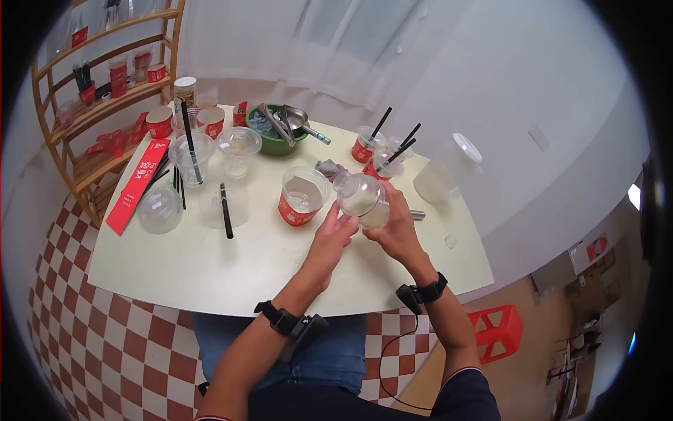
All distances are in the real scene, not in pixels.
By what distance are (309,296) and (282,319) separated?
2.16 inches

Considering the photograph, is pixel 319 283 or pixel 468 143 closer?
pixel 319 283

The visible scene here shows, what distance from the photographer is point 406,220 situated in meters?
0.377

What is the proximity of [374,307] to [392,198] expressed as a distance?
232 mm

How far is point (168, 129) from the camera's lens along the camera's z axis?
42.1cm

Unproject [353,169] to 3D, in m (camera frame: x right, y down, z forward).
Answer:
(0.070, -0.123, 0.609)

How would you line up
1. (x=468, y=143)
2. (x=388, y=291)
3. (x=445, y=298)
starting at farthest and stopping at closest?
(x=468, y=143)
(x=388, y=291)
(x=445, y=298)

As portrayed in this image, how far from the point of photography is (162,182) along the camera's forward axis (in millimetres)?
362

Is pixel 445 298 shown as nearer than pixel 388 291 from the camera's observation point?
Yes

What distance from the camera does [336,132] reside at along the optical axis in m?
0.699

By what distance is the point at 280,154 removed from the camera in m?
0.547

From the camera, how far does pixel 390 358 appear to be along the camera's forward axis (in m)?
1.072

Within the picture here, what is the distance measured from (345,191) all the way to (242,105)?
1.357 ft

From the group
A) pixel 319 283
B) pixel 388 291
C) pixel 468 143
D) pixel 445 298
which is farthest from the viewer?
pixel 468 143

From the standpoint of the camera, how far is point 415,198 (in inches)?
28.22

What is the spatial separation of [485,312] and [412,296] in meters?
1.579

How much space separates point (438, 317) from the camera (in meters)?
0.348

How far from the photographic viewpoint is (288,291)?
0.297 metres

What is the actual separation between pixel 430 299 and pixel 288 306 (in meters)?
0.263

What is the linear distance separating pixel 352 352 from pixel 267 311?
38.5 cm

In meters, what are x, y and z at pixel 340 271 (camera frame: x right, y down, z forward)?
(0.023, 0.119, 0.425)

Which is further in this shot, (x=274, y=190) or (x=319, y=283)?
(x=274, y=190)

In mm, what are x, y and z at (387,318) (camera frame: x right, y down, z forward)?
(373, 674, 1230)
